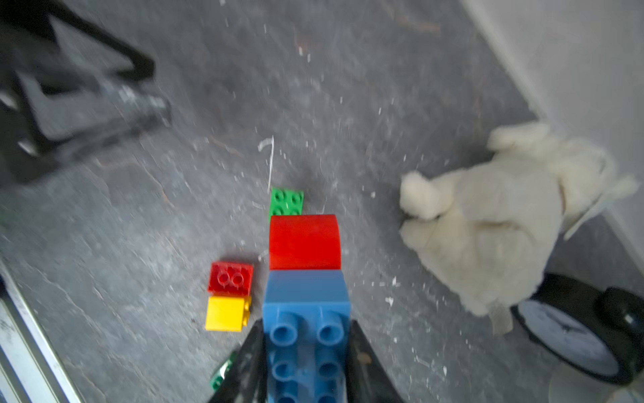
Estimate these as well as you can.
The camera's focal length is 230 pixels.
Q1. Planning a pinch grasp on the red brick seen at 304,242: how wide is it?
A1. 0.031 meters

Q2. What distance is the blue lego brick seen at 306,327 from the camera at?
A2. 0.079 meters

Q3. How far is the red brick seen at 304,242 from me, looking through this camera?
A3. 0.099 meters

